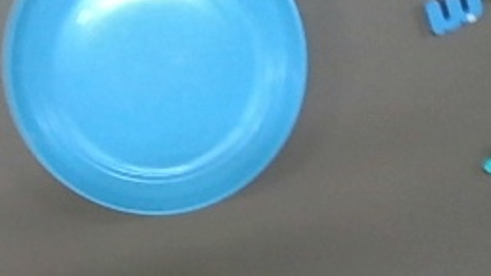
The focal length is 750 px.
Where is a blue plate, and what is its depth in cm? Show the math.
Position in the image: (156, 45)
Endpoints: (2, 62), (305, 62)
Span in the image = 305 - 2 = 303 px
True span ≈ 19.9 cm
Distance from the camera = focal length * true span / span in the image = 750 * 19.9 / 303 = 49.3 cm
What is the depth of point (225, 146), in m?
0.52
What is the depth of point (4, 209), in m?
0.53
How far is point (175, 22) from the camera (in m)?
0.50
